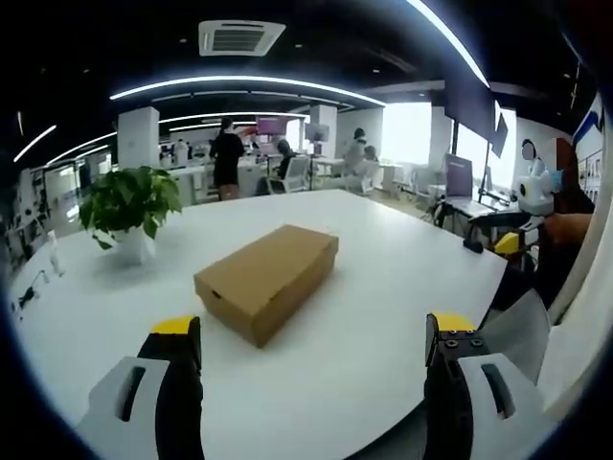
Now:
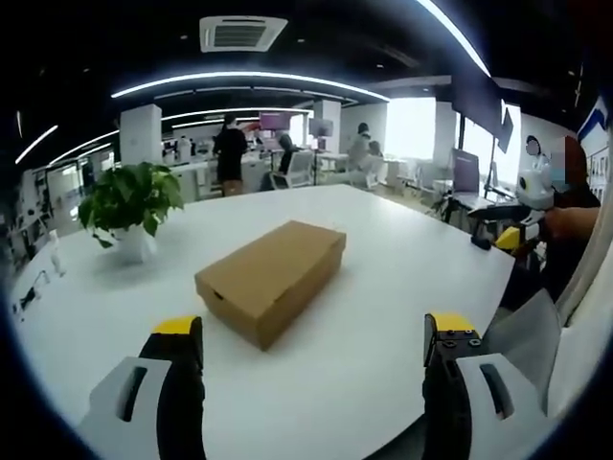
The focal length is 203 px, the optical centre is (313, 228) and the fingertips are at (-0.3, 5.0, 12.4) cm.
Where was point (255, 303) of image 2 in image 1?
[251, 301]
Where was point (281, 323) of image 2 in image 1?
[273, 323]
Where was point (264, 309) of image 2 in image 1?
[260, 307]
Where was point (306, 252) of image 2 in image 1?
[300, 255]
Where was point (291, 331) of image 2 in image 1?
[284, 331]
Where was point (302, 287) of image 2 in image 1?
[295, 288]
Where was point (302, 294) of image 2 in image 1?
[295, 295]
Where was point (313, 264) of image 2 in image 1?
[307, 266]
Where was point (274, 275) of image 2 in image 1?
[269, 276]
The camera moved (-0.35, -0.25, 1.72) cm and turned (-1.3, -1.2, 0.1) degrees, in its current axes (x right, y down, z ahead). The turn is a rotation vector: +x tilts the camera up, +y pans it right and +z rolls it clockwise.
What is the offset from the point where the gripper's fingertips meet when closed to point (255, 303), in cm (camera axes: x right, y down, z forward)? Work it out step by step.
Same point in image 1: (251, 301)
Lens distortion: small
Corrected for the turn = (251, 301) rotated by (1.3, 1.2, -0.1) degrees = (256, 296)
Shift in y = 296 - 303 = -7 px, too small to triangulate
Depth by eye ~ 25.8 cm
Right of the camera ~ -8.1 cm
Down from the camera ~ 10.4 cm
Offset = (right, down, depth) - fingertips = (-8.1, 10.4, 25.8) - (-0.3, 5.0, 12.4) = (-7.8, 5.4, 13.4) cm
If I closed now, would that point be between the fingertips? no
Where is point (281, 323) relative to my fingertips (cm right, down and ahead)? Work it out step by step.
Same point in image 1: (273, 323)
Lens distortion: small
Corrected for the turn = (273, 323) rotated by (1.3, 1.2, -0.1) degrees = (278, 317)
Shift in y = 317 - 323 = -6 px, too small to triangulate
Depth by eye ~ 29.7 cm
Right of the camera ~ -5.2 cm
Down from the camera ~ 15.2 cm
Offset = (right, down, depth) - fingertips = (-5.2, 15.2, 29.7) - (-0.3, 5.0, 12.4) = (-4.9, 10.2, 17.3) cm
If I closed now, would that point be between the fingertips? no
